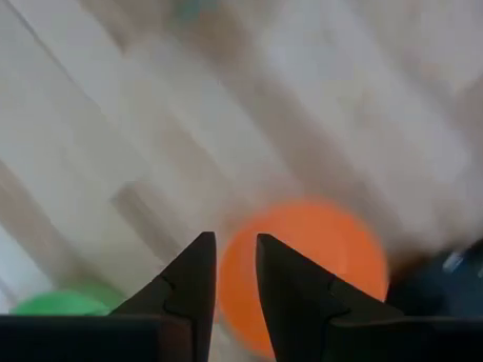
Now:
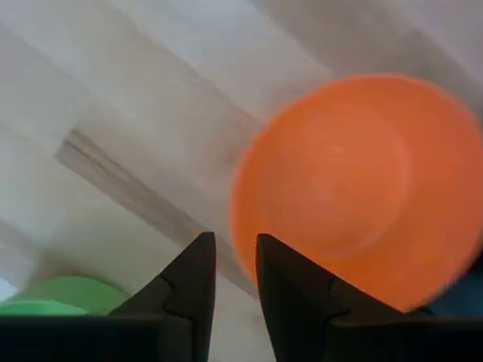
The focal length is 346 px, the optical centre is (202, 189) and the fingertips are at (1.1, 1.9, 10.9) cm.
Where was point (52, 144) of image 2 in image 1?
[110, 192]
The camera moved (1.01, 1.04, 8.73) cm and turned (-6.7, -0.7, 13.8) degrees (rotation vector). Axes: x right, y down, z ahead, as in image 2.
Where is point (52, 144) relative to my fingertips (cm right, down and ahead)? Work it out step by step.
Same point in image 1: (110, 192)
Lens distortion: small
Corrected for the turn = (110, 192) rotated by (6.7, 0.7, -13.8) degrees = (113, 173)
Parallax in x = 113 − 52 = 61 px
Pixels from centre = 113 − 202 = -89 px
Depth = (focal length × move right − pixels from centre × move ahead) ÷ parallax = (346 × 1.01 − (-89) × 8.73) ÷ 61 = (349.46 − (-776.97)) ÷ 61 = 1126.43 ÷ 61 = 18.5 cm
Right of the camera = (x − centre x) × depth ÷ focal length = (52 − 202) × 18.5 ÷ 346 = -8.0 cm
Down from the camera = (y − centre y) × depth ÷ focal length = (144 − 189) × 18.5 ÷ 346 = -2.4 cm
Offset = (right, down, depth) − fingertips = (-8.0, -2.4, 18.5) − (1.1, 1.9, 10.9) = (-9.1, -4.3, 7.6) cm
Between the fingers? no
